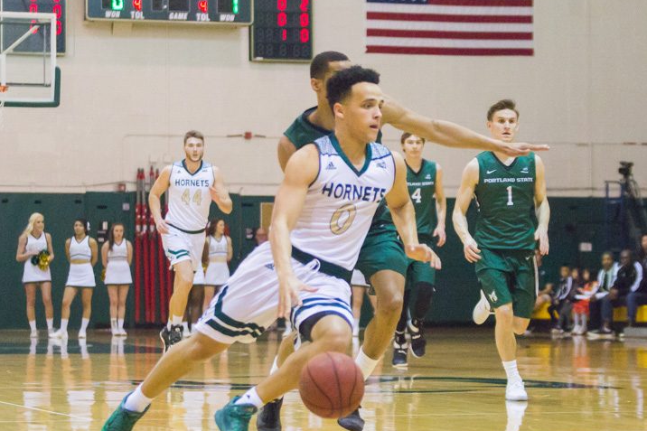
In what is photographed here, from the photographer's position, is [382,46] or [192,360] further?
[382,46]

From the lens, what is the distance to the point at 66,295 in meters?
19.5

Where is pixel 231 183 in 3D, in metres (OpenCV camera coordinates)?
(-1.79, -0.62, 24.03)

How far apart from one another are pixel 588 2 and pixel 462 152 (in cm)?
415

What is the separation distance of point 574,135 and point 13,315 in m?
11.8

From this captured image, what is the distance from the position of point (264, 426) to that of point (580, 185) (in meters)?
20.0

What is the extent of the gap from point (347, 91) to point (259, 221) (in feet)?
59.4

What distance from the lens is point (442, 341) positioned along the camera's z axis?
19.1 m

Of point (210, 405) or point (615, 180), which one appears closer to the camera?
point (210, 405)

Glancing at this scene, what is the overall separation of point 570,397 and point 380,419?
88.2 inches

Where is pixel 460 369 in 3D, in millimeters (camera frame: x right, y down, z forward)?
(1386, 1555, 12445)

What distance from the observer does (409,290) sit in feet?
42.2

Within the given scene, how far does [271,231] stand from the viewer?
553cm

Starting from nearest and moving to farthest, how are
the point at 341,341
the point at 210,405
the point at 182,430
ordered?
the point at 341,341 < the point at 182,430 < the point at 210,405

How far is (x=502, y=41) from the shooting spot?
2498 cm

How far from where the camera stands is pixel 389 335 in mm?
6952

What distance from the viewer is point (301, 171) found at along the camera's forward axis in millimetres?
5693

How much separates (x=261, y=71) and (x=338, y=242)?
1847 centimetres

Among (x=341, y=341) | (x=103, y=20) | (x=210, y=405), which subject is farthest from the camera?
(x=103, y=20)

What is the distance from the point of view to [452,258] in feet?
81.8

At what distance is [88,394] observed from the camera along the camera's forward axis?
9.01m

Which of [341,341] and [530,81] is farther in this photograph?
[530,81]

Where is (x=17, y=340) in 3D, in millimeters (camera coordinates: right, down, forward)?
(-4612, 1880, 18594)
